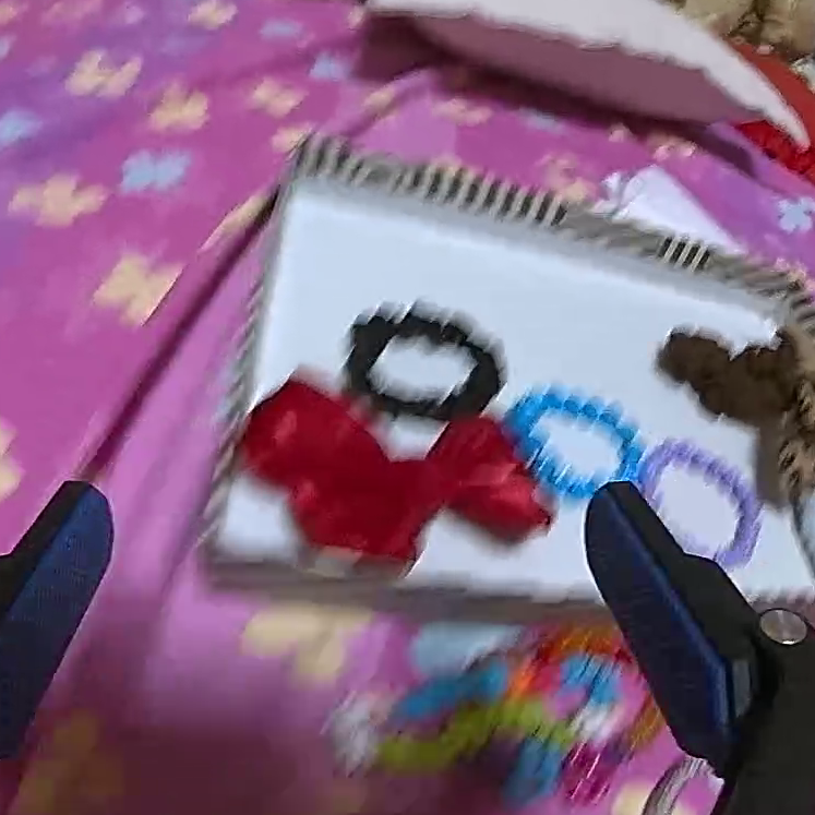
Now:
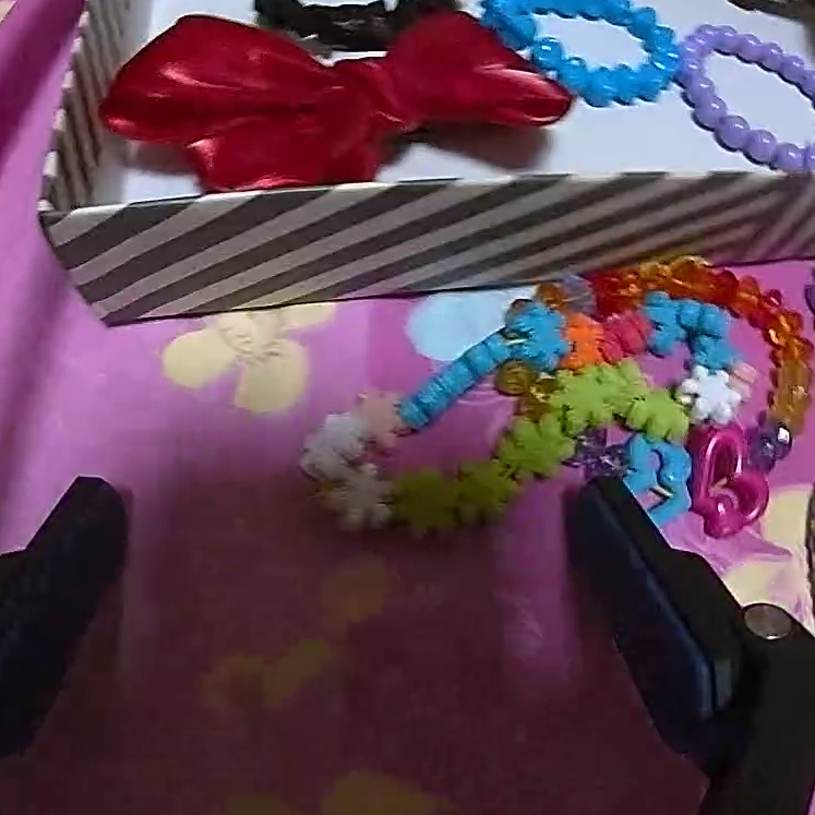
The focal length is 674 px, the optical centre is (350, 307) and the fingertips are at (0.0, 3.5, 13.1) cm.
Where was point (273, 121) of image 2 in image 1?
[348, 487]
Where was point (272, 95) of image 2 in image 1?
[350, 468]
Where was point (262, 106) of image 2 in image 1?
[342, 473]
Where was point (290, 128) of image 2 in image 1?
[359, 496]
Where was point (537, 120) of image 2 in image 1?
[525, 530]
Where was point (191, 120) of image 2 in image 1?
[293, 469]
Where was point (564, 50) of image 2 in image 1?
[559, 458]
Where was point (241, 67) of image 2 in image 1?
[332, 440]
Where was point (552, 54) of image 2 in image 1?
[549, 463]
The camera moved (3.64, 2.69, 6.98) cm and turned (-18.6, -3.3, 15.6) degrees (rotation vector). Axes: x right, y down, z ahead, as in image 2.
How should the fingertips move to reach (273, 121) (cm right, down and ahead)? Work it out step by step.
In image 1: (348, 487)
Lens distortion: too large to triangulate
Estimated depth ≈ 14.3 cm
Right of the camera ≈ -1.7 cm
Down from the camera ≈ -4.1 cm
From the fingertips = (right, down, depth) - fingertips = (-1.7, -4.1, 14.3) - (0.0, 3.5, 13.1) = (-1.7, -7.6, 1.2) cm
If I closed now, would that point be between the fingertips? no
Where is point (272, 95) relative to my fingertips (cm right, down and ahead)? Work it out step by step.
In image 1: (350, 468)
Lens distortion: too large to triangulate
Estimated depth ≈ 14.4 cm
Right of the camera ≈ -1.7 cm
Down from the camera ≈ -4.7 cm
From the fingertips = (right, down, depth) - fingertips = (-1.7, -4.7, 14.4) - (0.0, 3.5, 13.1) = (-1.7, -8.2, 1.3) cm
If I closed now, would that point be between the fingertips? no
